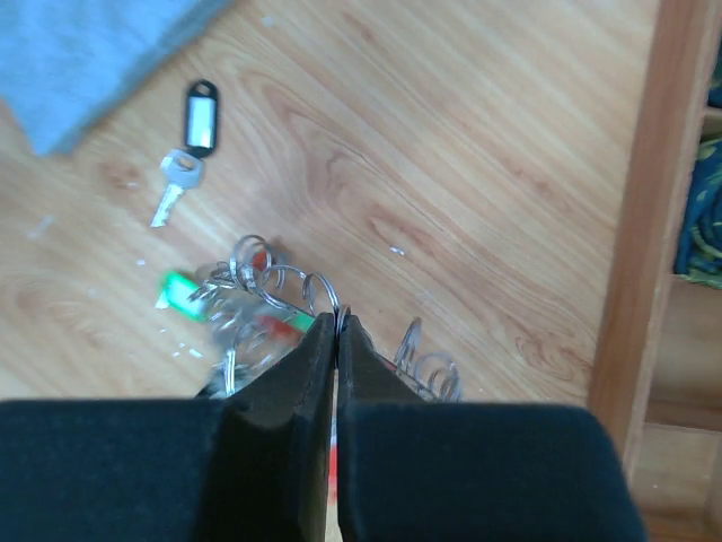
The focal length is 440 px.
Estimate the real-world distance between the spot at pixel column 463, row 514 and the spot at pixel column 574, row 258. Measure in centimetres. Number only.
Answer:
28.8
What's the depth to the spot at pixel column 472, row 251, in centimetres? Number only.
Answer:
28.4
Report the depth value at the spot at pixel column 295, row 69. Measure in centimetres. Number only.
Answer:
27.5
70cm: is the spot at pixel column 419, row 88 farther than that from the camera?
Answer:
No.
